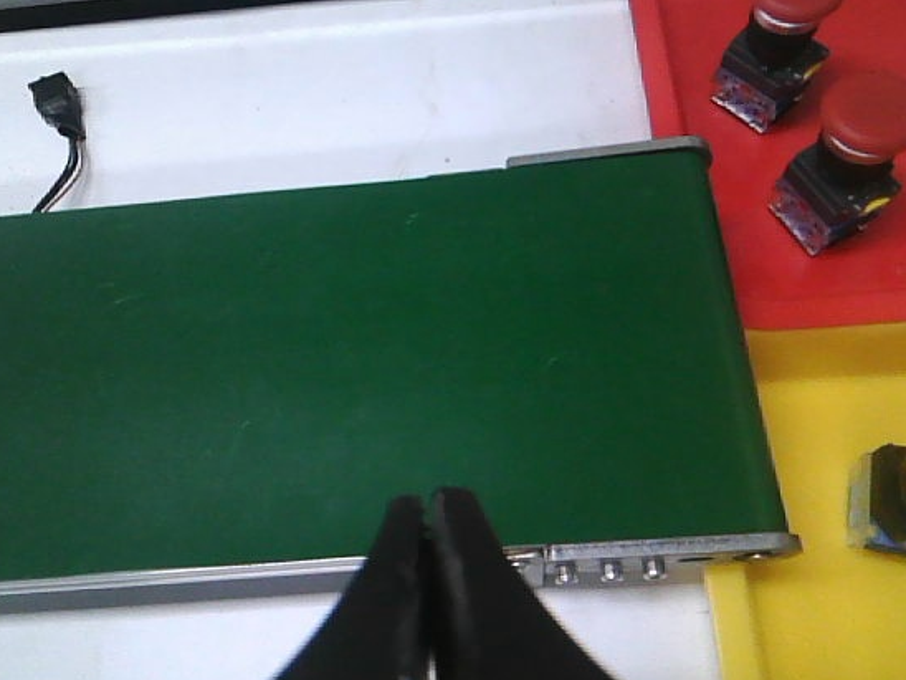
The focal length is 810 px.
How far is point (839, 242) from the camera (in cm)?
36.7
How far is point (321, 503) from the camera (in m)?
0.279
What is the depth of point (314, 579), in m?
0.285
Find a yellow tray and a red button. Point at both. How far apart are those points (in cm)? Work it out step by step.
Yellow tray: at (837, 634), depth ≈ 30.6 cm
Red button: at (873, 113), depth ≈ 30.9 cm
Gap across the image ≈ 19.5 cm
Depth gap = 30.9 − 30.6 = 0.3 cm
Distance = √(gap across the image² + depth gap²) = √(19.5² + 0.3²) = 19.5 cm
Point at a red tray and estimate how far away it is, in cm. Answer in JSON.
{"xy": [896, 272], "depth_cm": 36.2}
